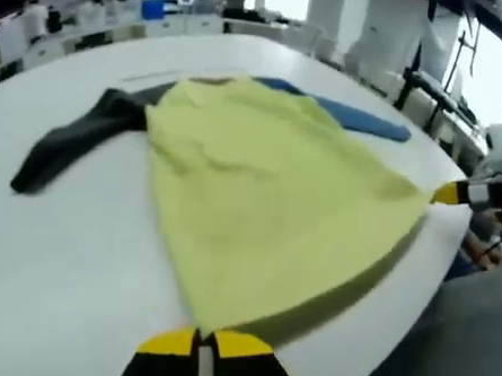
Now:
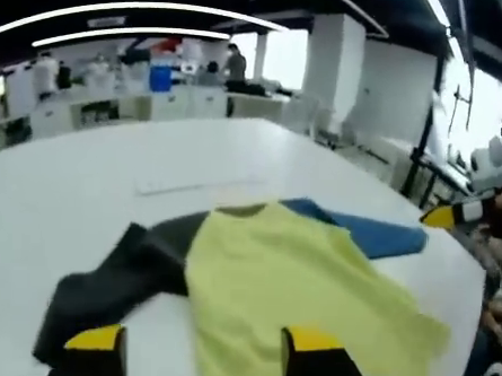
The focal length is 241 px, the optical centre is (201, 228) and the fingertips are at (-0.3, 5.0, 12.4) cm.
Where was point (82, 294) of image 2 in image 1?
[60, 134]
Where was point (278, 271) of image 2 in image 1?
[239, 116]
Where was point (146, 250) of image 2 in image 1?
[117, 102]
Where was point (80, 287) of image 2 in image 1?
[59, 131]
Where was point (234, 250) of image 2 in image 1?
[199, 102]
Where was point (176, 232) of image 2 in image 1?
[148, 94]
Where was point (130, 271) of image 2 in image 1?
[103, 118]
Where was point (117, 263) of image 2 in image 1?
[93, 114]
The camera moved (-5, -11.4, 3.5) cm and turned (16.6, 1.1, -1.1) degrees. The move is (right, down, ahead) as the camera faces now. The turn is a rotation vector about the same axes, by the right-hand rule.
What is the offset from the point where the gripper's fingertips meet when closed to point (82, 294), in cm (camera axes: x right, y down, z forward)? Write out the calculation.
In image 1: (60, 134)
Lens distortion: too large to triangulate
Depth by eye ≈ 22.7 cm
Right of the camera ≈ -12.7 cm
Down from the camera ≈ 7.0 cm
Offset = (right, down, depth) − fingertips = (-12.7, 7.0, 22.7) − (-0.3, 5.0, 12.4) = (-12.4, 2.0, 10.3) cm
Between the fingers? no
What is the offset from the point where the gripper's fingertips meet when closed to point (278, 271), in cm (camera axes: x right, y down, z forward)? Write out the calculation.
In image 1: (239, 116)
Lens distortion: too large to triangulate
Depth by eye ≈ 29.1 cm
Right of the camera ≈ 9.7 cm
Down from the camera ≈ 5.5 cm
Offset = (right, down, depth) − fingertips = (9.7, 5.5, 29.1) − (-0.3, 5.0, 12.4) = (10.0, 0.5, 16.7) cm
Between the fingers? no
